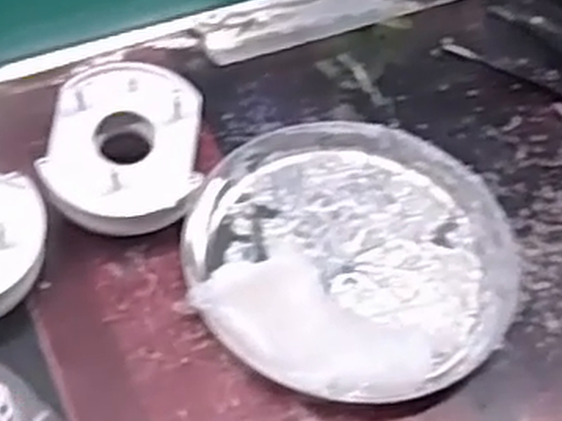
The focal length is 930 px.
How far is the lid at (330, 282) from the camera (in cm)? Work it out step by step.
Edges: (180, 263), (521, 263)
Real size ~ 13.6 cm
Size in pixels = 521 - 180 = 341 px
Distance = focal length * real size / size in pixels = 930 * 13.6 / 341 = 37.1 cm
